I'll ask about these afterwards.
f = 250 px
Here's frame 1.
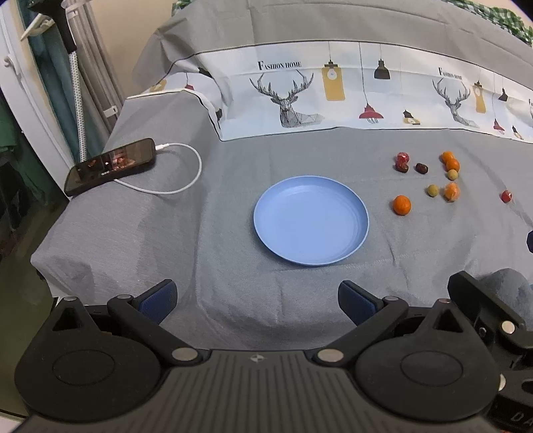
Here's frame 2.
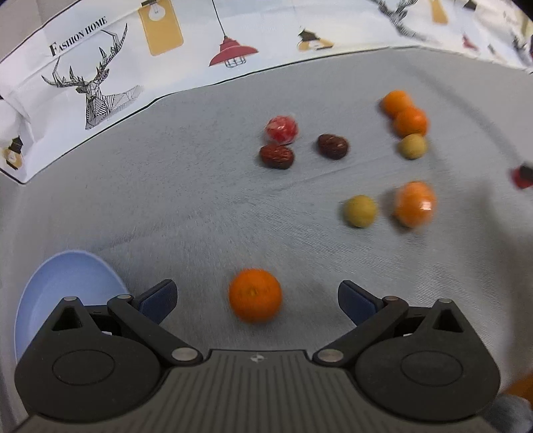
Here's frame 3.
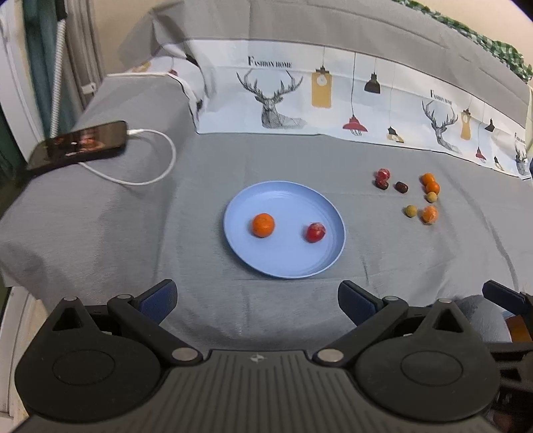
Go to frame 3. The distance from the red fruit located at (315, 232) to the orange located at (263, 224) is 0.09 meters.
